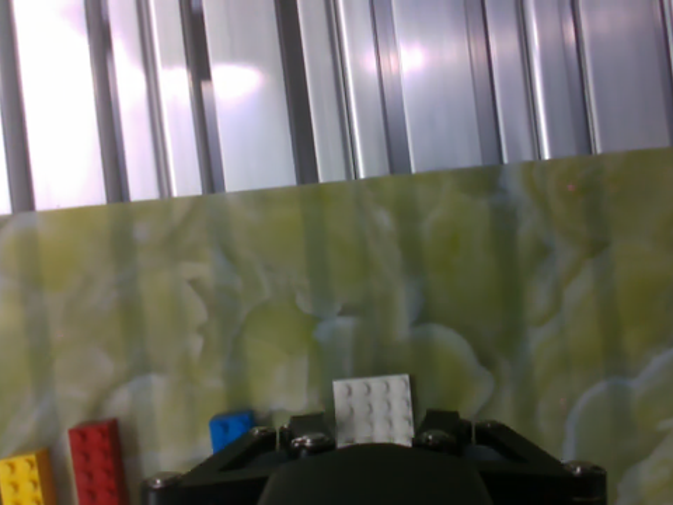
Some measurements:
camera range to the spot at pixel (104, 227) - 275 mm
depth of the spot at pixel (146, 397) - 273 mm
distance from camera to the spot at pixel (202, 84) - 275 mm
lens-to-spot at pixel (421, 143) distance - 268 mm
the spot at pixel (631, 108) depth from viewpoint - 262 mm
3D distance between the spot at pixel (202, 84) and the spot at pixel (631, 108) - 183 mm
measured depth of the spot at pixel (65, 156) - 278 mm
